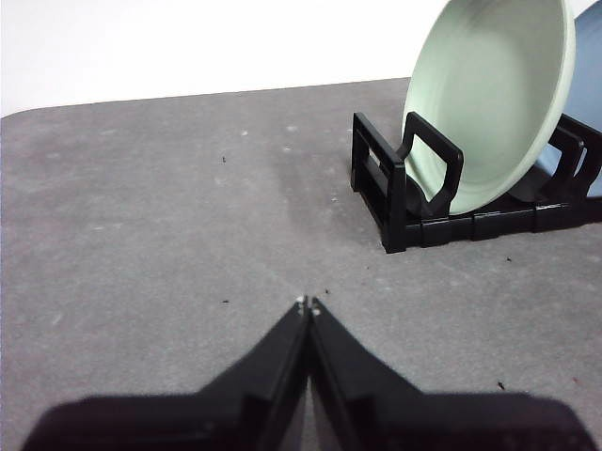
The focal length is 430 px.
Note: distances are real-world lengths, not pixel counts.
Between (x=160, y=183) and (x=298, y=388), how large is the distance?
389mm

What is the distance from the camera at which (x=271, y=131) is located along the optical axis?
1.881 feet

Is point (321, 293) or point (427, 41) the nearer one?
point (321, 293)

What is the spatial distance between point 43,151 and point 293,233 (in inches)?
14.52

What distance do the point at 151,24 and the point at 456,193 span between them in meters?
0.556

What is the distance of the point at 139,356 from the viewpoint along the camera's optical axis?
263mm

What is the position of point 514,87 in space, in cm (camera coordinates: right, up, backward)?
(15.7, 10.6, -32.7)

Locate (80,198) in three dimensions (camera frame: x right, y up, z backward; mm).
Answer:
(-227, 27, -429)

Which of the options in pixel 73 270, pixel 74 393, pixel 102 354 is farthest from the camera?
pixel 73 270

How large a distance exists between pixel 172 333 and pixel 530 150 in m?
0.261

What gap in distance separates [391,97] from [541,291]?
451 millimetres

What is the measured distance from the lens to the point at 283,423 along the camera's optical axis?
86 millimetres

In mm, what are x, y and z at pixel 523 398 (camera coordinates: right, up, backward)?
(28, -23, -56)

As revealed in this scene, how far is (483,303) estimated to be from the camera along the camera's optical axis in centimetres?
29.2

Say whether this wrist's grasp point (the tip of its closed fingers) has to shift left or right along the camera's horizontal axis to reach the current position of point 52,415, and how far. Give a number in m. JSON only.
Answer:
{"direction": "left", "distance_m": 0.033}

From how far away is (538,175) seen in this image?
1.255 ft

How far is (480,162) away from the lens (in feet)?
1.156

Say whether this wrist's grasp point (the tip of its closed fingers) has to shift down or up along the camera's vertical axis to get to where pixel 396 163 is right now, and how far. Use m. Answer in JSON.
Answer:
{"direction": "up", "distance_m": 0.072}

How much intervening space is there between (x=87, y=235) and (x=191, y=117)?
0.980 feet

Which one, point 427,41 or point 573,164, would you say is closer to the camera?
point 573,164

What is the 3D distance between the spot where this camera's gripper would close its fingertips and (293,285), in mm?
181

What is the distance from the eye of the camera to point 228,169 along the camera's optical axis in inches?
18.77

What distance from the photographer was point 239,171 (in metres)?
0.474

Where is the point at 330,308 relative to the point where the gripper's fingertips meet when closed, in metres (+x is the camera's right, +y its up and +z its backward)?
(0.015, -0.030, -0.160)

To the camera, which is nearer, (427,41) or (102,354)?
(102,354)

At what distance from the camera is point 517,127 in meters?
0.315

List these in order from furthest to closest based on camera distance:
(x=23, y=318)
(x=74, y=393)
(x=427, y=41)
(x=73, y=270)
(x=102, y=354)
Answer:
(x=427, y=41) → (x=73, y=270) → (x=23, y=318) → (x=102, y=354) → (x=74, y=393)
